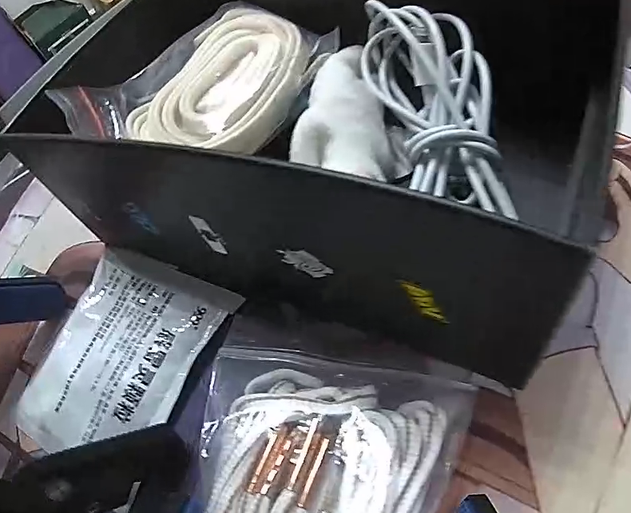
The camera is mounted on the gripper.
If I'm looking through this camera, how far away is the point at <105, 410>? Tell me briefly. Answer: Looks like 158mm.
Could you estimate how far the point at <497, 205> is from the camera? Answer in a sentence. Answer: That's 141mm.
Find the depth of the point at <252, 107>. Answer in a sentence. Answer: The camera is 168mm from the point at <252, 107>.
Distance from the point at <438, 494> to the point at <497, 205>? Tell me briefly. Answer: Close to 86mm.
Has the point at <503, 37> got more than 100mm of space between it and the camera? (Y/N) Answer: Y
